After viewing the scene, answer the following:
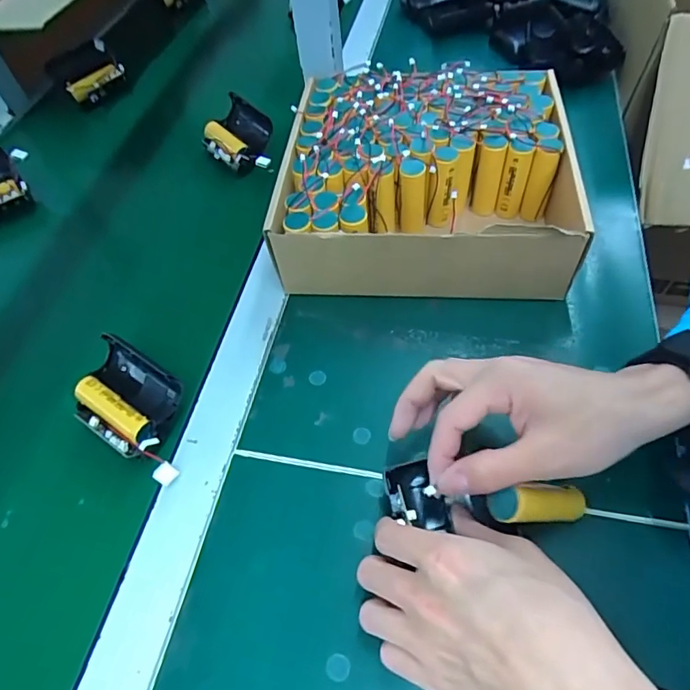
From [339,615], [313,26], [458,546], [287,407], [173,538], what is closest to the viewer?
[458,546]

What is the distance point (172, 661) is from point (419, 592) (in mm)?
155

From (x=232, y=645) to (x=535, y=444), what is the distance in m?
0.208

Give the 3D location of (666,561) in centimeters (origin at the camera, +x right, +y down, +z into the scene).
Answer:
(19.3, 13.0, 30.1)

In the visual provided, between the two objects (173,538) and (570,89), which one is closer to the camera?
(173,538)

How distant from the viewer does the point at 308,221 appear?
0.385 meters

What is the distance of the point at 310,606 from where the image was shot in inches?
11.91

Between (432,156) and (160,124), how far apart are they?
78.1cm

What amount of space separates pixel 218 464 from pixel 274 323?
125 millimetres

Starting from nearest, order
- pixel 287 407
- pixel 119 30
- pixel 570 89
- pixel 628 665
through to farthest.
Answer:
1. pixel 628 665
2. pixel 287 407
3. pixel 570 89
4. pixel 119 30

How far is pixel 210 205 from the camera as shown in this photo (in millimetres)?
1005

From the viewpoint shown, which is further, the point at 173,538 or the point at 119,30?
the point at 119,30

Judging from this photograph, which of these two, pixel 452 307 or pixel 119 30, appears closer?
pixel 452 307

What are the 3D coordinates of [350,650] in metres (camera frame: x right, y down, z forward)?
(0.003, 0.174, 0.288)

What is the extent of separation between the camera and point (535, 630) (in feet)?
0.688

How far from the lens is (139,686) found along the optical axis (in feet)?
0.933

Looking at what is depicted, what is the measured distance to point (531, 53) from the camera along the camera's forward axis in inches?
23.26

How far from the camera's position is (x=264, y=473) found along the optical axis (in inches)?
13.89

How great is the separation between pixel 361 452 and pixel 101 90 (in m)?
0.625

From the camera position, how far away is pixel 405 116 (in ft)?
1.462

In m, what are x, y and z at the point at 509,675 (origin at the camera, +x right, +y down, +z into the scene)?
(0.069, 0.138, 0.210)

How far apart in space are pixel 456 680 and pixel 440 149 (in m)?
0.373

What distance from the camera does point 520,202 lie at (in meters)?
0.451
